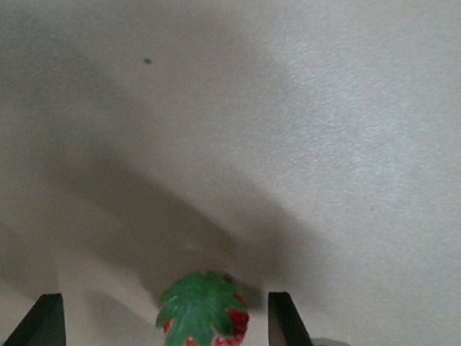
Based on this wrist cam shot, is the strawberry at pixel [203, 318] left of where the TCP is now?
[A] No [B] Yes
[A] No
